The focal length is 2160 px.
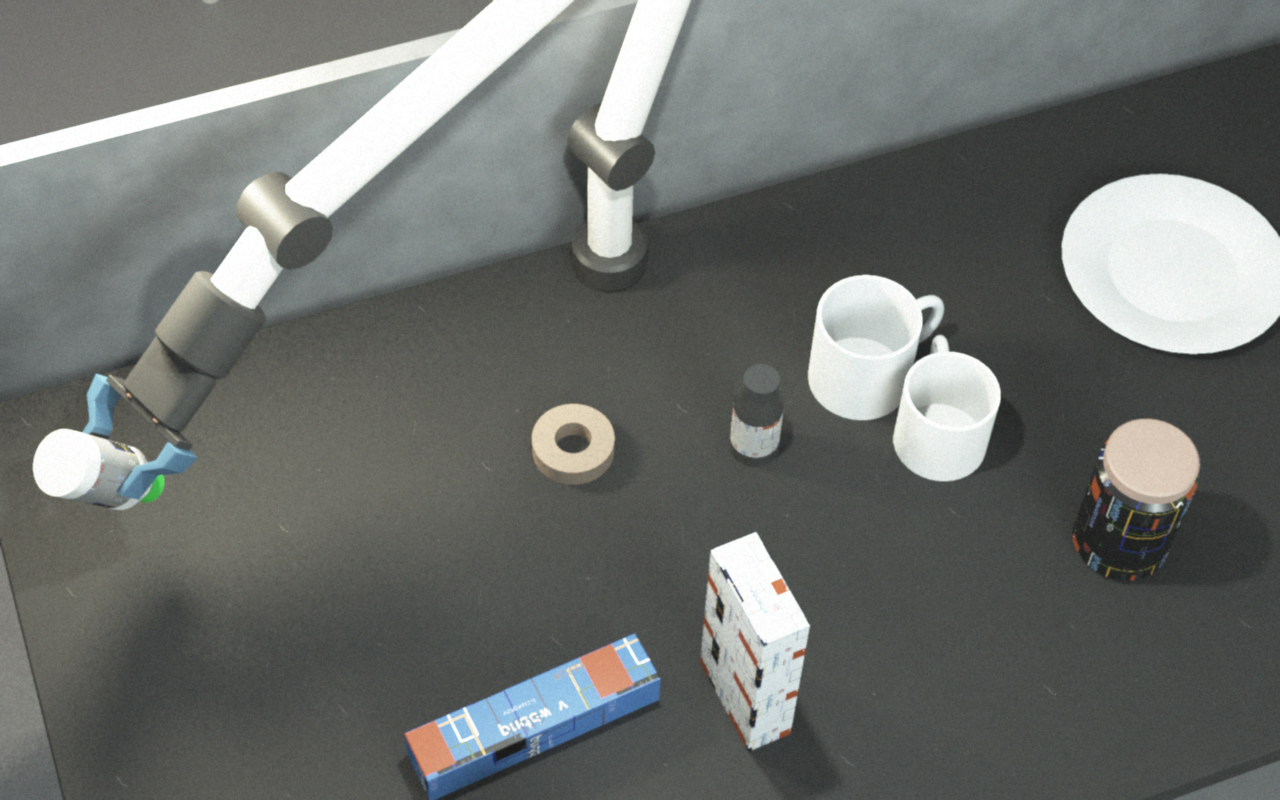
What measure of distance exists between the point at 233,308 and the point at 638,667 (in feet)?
1.385

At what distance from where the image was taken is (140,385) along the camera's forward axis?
1.686m

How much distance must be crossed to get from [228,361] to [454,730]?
33.5 cm

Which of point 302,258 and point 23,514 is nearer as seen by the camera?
point 302,258

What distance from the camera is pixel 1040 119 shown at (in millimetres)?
2104

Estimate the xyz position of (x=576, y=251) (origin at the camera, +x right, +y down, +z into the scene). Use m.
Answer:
(-0.057, -0.134, 1.957)

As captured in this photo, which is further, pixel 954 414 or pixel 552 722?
pixel 954 414

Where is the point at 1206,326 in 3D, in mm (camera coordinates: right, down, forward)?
(512, -66, 1954)

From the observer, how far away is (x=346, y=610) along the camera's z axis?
5.836ft

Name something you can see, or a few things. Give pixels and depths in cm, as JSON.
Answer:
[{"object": "bottle", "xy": [757, 417], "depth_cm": 180.8}]

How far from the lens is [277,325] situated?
6.374ft

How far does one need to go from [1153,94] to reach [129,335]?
100.9cm

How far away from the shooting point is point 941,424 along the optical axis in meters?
1.892

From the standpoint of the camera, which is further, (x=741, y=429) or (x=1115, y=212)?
(x=1115, y=212)

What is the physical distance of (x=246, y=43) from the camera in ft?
9.901

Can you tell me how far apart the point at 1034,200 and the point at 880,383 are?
0.308m

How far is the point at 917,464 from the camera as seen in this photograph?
1856 mm

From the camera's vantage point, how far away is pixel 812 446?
188.1cm
